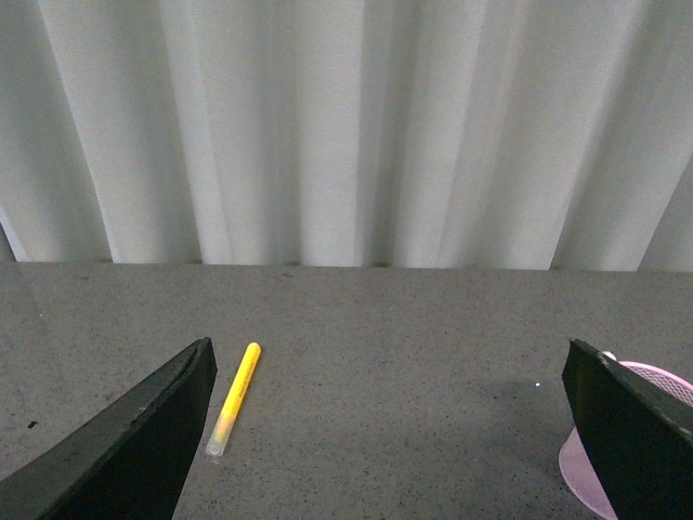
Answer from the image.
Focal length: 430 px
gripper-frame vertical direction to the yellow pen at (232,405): down
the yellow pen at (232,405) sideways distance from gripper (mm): 117 left
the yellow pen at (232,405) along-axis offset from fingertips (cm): 21.1
